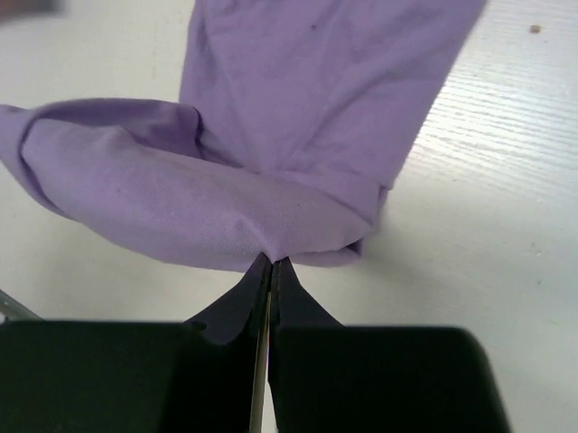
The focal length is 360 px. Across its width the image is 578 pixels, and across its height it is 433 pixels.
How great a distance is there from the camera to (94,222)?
0.611 feet

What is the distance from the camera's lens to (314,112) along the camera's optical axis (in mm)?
305

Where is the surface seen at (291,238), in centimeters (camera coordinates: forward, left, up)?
(14.5, -0.1, -0.7)

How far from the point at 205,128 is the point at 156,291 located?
0.205 metres

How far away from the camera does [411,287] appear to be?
299 millimetres

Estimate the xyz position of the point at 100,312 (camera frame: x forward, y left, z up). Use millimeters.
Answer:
(469, 252, -121)

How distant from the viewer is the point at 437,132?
0.275 m

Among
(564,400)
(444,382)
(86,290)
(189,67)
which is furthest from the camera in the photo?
(86,290)

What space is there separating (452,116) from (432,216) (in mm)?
78

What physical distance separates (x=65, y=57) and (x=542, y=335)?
57.2 centimetres

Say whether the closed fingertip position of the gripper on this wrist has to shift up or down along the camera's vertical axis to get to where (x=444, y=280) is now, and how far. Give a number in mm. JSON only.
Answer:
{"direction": "down", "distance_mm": 31}

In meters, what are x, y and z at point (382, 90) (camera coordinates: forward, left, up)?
(0.286, -0.076, 0.107)

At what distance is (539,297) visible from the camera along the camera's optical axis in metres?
0.262

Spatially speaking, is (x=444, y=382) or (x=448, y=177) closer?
(x=444, y=382)

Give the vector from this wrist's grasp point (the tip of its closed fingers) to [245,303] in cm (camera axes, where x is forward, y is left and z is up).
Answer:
(-6.0, 0.5, -0.4)

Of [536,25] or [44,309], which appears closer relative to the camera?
[536,25]

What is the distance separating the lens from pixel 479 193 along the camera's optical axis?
0.881 feet

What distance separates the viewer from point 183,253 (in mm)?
173

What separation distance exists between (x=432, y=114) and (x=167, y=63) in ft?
0.887

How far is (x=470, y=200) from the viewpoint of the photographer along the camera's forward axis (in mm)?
272

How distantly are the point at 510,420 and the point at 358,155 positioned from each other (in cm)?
24.7

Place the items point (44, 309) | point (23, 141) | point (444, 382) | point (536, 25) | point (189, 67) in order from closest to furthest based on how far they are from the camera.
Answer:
point (444, 382) < point (23, 141) < point (536, 25) < point (189, 67) < point (44, 309)

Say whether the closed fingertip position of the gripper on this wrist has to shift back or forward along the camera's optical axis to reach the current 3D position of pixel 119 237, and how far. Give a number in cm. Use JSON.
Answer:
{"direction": "forward", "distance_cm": 3.6}

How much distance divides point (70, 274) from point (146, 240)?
1.274 feet

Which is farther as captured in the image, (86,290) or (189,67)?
(86,290)

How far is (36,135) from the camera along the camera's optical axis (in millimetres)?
192

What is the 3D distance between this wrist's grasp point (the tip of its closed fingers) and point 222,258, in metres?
0.027
